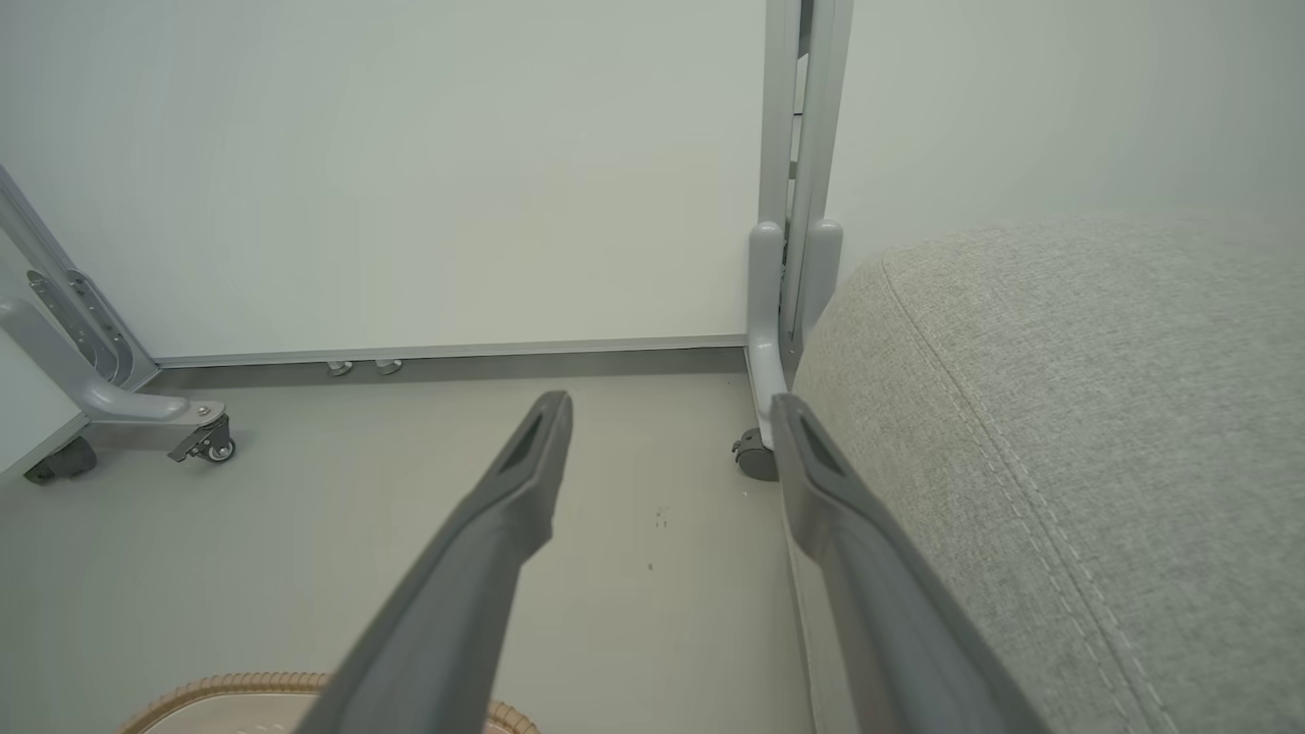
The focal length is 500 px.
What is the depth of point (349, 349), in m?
0.73
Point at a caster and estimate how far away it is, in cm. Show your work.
Pixel: (754, 457)
Opposite edges: (742, 436), (767, 480)
Size in the image = sqrt((767 - 742)**2 + (480 - 436)**2) = 51 px
Actual size ~ 5.8 cm
Distance = focal length * actual size / size in the image = 500 * 5.8 / 51 = 56.9 cm
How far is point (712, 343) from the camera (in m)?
0.69
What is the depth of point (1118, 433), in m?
0.16
